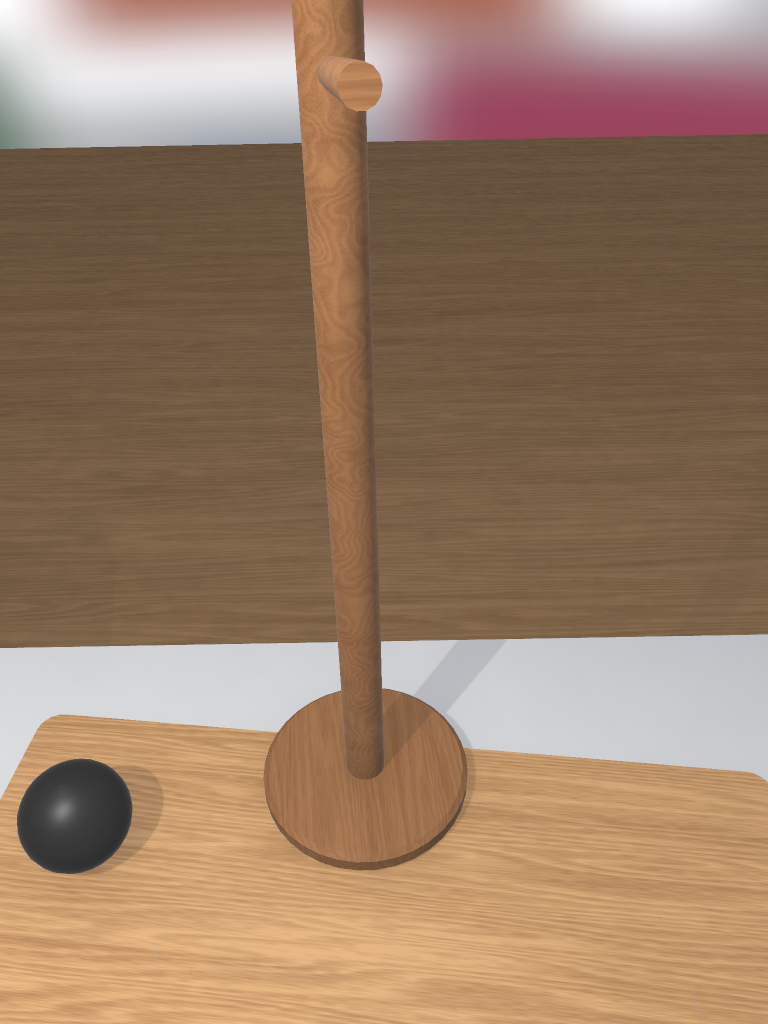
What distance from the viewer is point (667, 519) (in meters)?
1.948

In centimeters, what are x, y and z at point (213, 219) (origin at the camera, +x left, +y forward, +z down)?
(70.8, 354.3, -121.5)

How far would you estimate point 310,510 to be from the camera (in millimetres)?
1996

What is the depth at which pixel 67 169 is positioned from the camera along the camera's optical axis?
13.521ft

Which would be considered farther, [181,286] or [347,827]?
[181,286]

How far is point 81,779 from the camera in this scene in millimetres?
431

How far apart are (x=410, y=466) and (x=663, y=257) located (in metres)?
1.629

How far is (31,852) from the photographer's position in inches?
16.68

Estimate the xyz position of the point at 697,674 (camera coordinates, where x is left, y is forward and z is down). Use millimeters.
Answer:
(-203, 553, 105)

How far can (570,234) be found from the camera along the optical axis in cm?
334.4

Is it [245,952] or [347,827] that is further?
[347,827]

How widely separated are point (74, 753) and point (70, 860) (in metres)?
0.097

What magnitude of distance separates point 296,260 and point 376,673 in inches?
116.40

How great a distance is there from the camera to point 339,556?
37.6 centimetres

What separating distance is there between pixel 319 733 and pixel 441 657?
0.107 m

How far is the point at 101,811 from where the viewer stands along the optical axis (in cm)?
42.7

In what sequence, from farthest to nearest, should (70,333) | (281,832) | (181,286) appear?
(181,286) > (70,333) > (281,832)

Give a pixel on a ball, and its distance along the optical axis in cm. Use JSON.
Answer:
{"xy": [74, 816], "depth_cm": 42.0}
